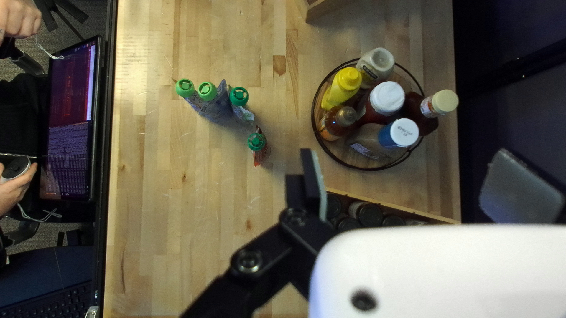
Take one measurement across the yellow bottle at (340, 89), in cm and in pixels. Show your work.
Real size ~ 4.2 cm
Opposite edges: (331, 84), (351, 96)
Size in the image = sqrt((351 - 331)**2 + (96 - 84)**2) = 23 px
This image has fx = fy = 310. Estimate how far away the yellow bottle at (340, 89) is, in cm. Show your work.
Depth = focal length * real size / size in the image = 310 * 4.2 / 23 = 56.6 cm
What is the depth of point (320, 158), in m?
0.681
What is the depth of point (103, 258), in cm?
66.2
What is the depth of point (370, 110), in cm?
54.0
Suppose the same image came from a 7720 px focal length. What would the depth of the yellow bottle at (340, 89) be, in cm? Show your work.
Depth = focal length * real size / size in the image = 7720 * 4.2 / 23 = 1409.7 cm
